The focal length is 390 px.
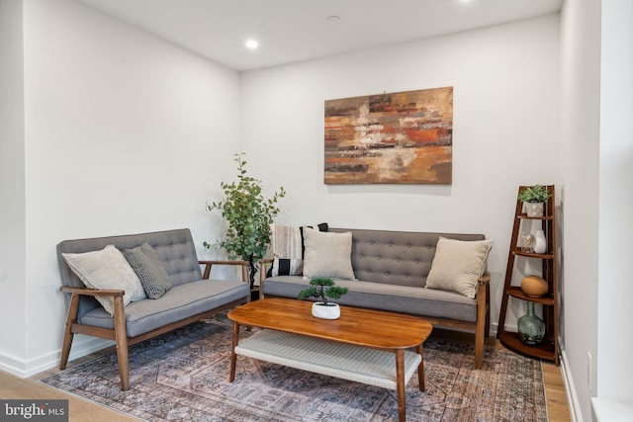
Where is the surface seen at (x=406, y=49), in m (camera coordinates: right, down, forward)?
(0.88, -1.58, 3.79)

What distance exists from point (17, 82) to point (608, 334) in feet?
12.0

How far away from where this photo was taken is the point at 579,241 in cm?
205

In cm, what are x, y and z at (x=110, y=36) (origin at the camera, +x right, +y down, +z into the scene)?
(-173, -147, 324)

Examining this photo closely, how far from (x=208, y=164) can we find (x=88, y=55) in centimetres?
154

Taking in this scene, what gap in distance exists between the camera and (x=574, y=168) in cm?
228

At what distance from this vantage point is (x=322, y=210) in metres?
4.25

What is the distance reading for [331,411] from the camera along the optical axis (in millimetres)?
2193

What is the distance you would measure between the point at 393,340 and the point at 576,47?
197 cm

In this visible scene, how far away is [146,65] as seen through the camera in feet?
11.7

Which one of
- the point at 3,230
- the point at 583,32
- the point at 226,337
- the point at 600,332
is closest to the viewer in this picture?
the point at 600,332

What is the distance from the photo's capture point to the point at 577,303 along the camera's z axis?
6.97 ft

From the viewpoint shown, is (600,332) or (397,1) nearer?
(600,332)

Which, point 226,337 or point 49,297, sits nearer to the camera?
point 49,297

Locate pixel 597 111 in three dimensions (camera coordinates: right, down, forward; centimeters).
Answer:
(109, -39, 149)

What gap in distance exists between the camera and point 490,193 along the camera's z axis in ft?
11.3

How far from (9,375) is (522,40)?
186 inches

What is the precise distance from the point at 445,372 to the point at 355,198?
192 cm

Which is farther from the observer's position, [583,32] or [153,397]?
[153,397]

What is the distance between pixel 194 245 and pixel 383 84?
99.4 inches

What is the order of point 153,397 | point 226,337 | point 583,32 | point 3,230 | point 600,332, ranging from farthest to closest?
1. point 226,337
2. point 3,230
3. point 153,397
4. point 583,32
5. point 600,332

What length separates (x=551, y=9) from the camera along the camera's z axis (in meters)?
3.13

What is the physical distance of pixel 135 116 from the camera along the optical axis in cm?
347
